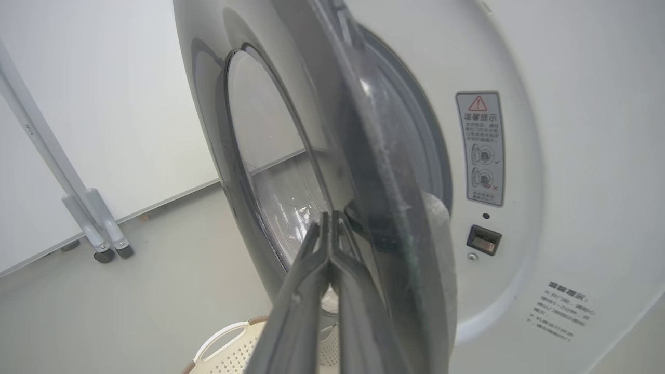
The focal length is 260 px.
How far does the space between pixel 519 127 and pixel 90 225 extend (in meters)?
1.416

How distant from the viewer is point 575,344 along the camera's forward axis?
168mm

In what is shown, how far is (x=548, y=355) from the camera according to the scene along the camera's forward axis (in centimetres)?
18.4

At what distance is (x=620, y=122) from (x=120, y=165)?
1.348 m

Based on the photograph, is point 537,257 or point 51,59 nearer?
point 537,257

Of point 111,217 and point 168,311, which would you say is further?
point 111,217

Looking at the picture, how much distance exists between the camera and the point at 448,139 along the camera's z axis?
0.581 feet

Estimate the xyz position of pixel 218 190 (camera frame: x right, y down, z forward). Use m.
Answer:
(-0.552, 0.011, 1.247)

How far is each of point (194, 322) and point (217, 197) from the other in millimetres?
641

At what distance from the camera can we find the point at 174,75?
1.019m

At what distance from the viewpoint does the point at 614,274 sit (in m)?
0.138

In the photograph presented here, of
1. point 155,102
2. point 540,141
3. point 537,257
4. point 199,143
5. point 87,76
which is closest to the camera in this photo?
point 540,141

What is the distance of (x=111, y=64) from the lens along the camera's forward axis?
88.3 centimetres

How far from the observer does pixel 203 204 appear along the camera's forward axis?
1.162m

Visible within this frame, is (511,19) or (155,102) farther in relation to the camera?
(155,102)

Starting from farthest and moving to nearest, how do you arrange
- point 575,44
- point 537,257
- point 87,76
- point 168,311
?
point 87,76 → point 168,311 → point 537,257 → point 575,44

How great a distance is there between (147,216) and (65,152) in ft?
1.201

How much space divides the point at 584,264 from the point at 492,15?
15.1 centimetres

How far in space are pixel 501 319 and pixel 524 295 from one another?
33 mm

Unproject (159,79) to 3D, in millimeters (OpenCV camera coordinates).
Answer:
(-683, -429, 994)

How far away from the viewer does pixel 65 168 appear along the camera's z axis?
914 mm

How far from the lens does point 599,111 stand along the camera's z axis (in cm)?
11.6

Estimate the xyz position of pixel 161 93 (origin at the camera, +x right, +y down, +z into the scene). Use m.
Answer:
(-0.687, -0.380, 1.014)
